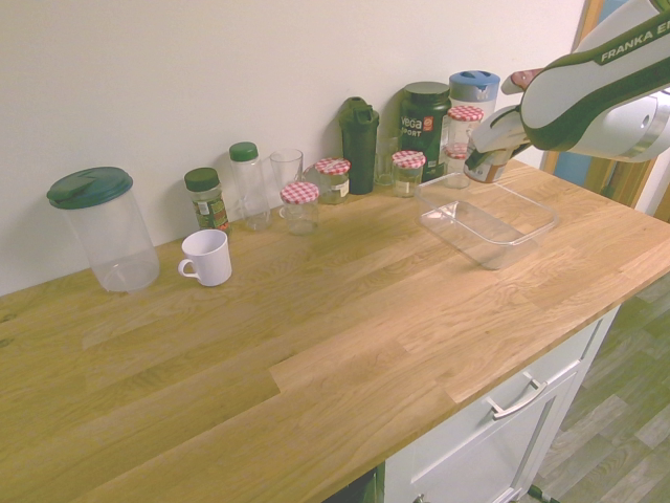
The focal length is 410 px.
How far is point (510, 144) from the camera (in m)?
0.649
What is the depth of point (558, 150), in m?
0.475
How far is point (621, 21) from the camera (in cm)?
46.5
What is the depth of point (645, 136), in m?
0.457
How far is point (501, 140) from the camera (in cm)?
62.2
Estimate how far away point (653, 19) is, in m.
0.364
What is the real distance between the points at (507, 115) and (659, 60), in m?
0.226
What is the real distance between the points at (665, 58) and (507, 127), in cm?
24.0
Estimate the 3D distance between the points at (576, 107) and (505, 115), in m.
0.158
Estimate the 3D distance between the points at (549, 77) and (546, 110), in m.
0.038
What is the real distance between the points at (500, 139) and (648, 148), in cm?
18.9
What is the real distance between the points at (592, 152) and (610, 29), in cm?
14.2
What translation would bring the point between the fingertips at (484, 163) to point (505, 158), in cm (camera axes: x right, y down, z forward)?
3.6, -0.8, -0.9
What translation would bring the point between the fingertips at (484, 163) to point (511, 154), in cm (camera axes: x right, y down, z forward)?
4.0, -1.2, -2.5
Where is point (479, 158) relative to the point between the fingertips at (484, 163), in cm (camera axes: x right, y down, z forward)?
-2.8, 0.3, -5.8
